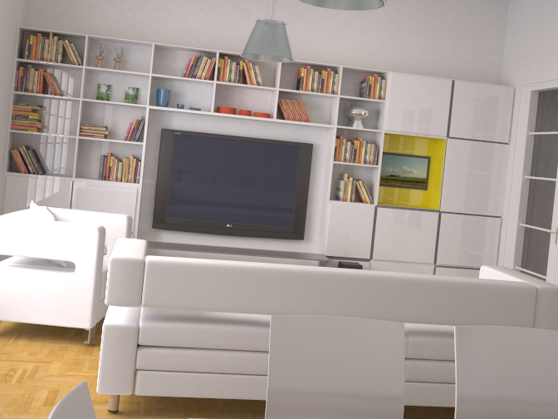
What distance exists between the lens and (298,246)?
27.1 feet

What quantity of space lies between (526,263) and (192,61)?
169 inches

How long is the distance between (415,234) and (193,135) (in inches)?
105

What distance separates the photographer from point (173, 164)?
7877 millimetres

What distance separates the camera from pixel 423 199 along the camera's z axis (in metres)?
8.44

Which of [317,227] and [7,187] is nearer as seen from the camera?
[7,187]

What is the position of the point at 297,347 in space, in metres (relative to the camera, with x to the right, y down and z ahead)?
(0.06, 0.47, 2.52)

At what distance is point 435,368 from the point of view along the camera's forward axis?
4232mm

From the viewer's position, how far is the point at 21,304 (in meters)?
5.19

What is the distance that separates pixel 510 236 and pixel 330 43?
2.92 m

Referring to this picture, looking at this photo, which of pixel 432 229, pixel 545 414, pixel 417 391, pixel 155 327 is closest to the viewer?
pixel 545 414

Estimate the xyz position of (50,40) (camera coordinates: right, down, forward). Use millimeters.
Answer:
(-2319, -1714, 7420)

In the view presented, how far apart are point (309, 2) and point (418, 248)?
192 inches

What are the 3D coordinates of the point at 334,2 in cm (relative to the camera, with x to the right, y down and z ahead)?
(29, -108, 379)

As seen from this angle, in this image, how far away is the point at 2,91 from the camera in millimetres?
6941

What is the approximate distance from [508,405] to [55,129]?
20.3 ft

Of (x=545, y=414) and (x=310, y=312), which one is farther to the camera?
(x=310, y=312)

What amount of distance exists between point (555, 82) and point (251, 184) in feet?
10.9

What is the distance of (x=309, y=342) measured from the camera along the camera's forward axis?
254cm

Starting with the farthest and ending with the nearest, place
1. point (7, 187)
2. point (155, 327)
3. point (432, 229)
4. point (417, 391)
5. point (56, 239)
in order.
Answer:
1. point (432, 229)
2. point (7, 187)
3. point (56, 239)
4. point (417, 391)
5. point (155, 327)

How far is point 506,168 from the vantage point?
8.25 meters

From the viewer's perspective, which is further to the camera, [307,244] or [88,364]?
[307,244]

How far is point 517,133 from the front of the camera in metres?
8.02
